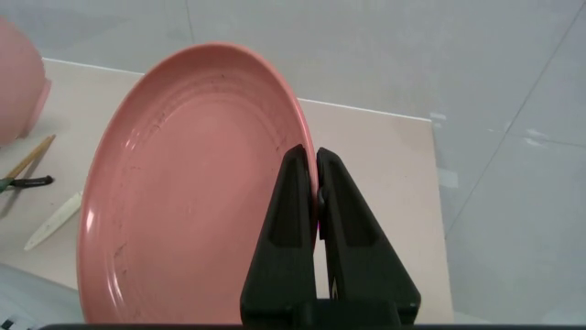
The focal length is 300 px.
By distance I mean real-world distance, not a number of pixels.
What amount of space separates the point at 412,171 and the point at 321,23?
13.92 inches

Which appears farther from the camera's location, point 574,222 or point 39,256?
point 574,222

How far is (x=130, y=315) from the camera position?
0.162 meters

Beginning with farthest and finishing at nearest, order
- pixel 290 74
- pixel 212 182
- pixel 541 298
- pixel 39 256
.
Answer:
1. pixel 541 298
2. pixel 290 74
3. pixel 39 256
4. pixel 212 182

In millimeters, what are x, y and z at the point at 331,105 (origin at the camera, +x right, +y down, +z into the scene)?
(103, -148, 736)

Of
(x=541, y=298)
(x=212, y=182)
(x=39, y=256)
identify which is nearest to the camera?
(x=212, y=182)

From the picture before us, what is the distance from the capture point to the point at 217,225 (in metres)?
0.153

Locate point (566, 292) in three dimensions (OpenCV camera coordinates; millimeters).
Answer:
(831, 380, 887)

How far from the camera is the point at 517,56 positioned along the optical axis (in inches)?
21.43

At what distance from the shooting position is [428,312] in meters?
0.352

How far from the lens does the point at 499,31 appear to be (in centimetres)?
52.8

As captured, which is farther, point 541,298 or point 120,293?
point 541,298

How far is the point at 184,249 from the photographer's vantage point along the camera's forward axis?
161 mm

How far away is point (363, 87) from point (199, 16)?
42.0cm

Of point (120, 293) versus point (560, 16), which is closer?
point (120, 293)

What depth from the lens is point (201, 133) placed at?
16.5 cm

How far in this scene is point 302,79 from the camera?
71.8cm

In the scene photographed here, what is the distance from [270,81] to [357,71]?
57.4cm

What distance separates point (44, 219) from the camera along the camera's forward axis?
1.497 feet

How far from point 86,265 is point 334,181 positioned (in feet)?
0.522

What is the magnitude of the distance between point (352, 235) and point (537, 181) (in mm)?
836

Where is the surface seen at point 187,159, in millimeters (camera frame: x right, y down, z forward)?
(-58, -4, 169)

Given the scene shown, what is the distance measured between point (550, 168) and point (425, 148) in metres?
0.322
